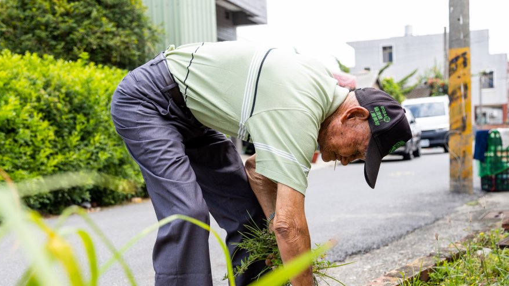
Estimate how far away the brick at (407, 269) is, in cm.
324.4
